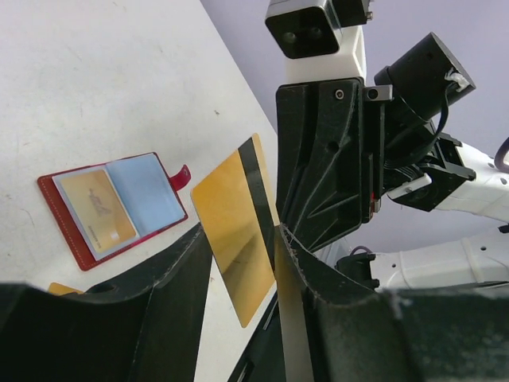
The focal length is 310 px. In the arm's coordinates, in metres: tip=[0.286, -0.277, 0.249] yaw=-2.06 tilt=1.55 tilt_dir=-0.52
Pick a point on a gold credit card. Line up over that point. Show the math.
Gold credit card: at (106, 227)
Where the gripper would land: (242, 230)
Gap right in the image ≈ 0.019 m (measured in the arm's xy plane; from this camera angle, the point appears left of the landing spot)
Gap up in the image ≈ 0.095 m
Image right, in the arm's axes = (cos(yaw), sin(yaw)) = (cos(-2.06), sin(-2.06)) = (-0.470, -0.883)
Image up, in the arm's axes = (-sin(yaw), cos(yaw)) = (0.883, -0.470)
Move = gap right × image right + gap up × image up = 0.019 × (-0.470, -0.883) + 0.095 × (0.883, -0.470) = (0.075, -0.061) m
Target = tip + move = (0.286, -0.277) + (0.075, -0.061) = (0.361, -0.338) m
Length of the move = √(0.075² + (-0.061)²) = 0.097 m
Lined up to begin with (within 0.02 m)? 0.097 ≥ 0.02, so no
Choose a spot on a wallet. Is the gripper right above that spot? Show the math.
Wallet: at (110, 206)
Where the gripper would land: (242, 230)
Gap right in the image ≈ 0.015 m (measured in the arm's xy plane; from this camera angle, the point appears left of the landing spot)
Gap up in the image ≈ 0.120 m
Image right, in the arm's axes = (cos(yaw), sin(yaw)) = (cos(-2.06), sin(-2.06)) = (-0.470, -0.883)
Image up, in the arm's axes = (-sin(yaw), cos(yaw)) = (0.883, -0.470)
Move = gap right × image right + gap up × image up = 0.015 × (-0.470, -0.883) + 0.120 × (0.883, -0.470) = (0.099, -0.070) m
Target = tip + move = (0.286, -0.277) + (0.099, -0.070) = (0.385, -0.347) m
Length of the move = √(0.099² + (-0.070)²) = 0.121 m
Lined up (within 0.02 m)? 0.121 ≥ 0.02, so no
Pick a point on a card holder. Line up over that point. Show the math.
Card holder: at (130, 179)
Where the gripper would land: (242, 230)
Gap right in the image ≈ 0.027 m (measured in the arm's xy plane; from this camera angle, the point appears left of the landing spot)
Gap up in the image ≈ 0.166 m
Image right, in the arm's axes = (cos(yaw), sin(yaw)) = (cos(-2.06), sin(-2.06)) = (-0.470, -0.883)
Image up, in the arm's axes = (-sin(yaw), cos(yaw)) = (0.883, -0.470)
Move = gap right × image right + gap up × image up = 0.027 × (-0.470, -0.883) + 0.166 × (0.883, -0.470) = (0.134, -0.102) m
Target = tip + move = (0.286, -0.277) + (0.134, -0.102) = (0.420, -0.379) m
Length of the move = √(0.134² + (-0.102)²) = 0.168 m
Lined up to begin with (within 0.02 m)? 0.168 ≥ 0.02, so no
